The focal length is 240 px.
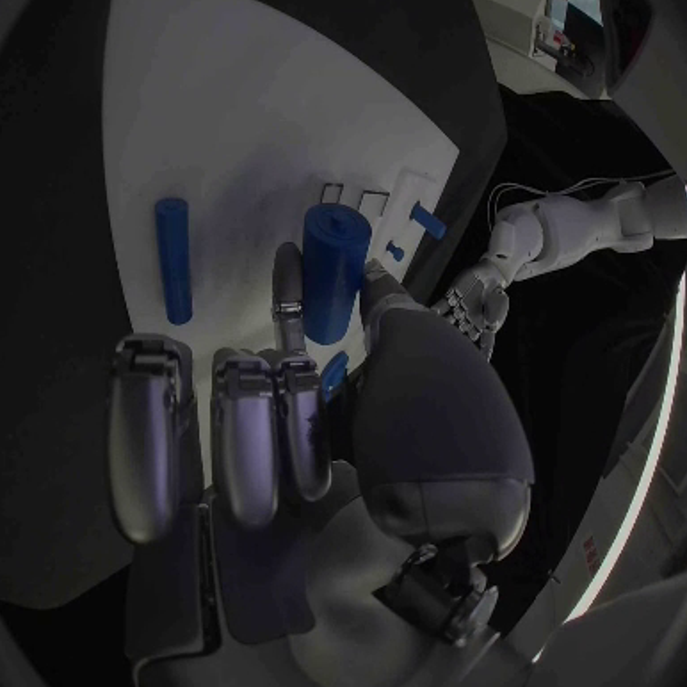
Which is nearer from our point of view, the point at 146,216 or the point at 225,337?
the point at 146,216

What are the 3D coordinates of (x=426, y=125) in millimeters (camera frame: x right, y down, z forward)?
(86, -173, 193)

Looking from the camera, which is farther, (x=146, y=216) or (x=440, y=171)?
(x=440, y=171)

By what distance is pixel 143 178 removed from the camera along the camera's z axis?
2.59 inches

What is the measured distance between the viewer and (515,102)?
0.81 metres

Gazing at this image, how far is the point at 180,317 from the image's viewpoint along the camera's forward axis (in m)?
0.10

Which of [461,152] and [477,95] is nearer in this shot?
[477,95]

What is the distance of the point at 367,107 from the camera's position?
0.13 metres

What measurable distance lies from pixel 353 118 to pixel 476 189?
52.0 cm

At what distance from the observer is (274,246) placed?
0.15 m

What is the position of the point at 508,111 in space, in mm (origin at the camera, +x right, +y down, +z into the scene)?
(880, -945, 839)

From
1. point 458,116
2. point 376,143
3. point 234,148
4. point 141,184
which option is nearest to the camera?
point 141,184

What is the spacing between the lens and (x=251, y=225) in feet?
0.41

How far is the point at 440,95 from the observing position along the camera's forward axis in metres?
0.18

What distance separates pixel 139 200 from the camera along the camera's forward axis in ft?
0.23

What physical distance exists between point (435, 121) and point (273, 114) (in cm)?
19.6

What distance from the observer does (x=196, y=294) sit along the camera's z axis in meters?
0.12

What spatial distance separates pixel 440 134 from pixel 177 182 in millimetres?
273

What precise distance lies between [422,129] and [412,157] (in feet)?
0.09

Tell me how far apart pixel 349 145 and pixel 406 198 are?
116 mm

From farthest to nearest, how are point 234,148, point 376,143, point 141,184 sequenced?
point 376,143, point 234,148, point 141,184

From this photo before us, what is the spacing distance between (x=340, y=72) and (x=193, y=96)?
8.6 centimetres

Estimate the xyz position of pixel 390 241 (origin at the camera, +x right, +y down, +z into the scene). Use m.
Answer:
(0.056, -0.096, 0.267)
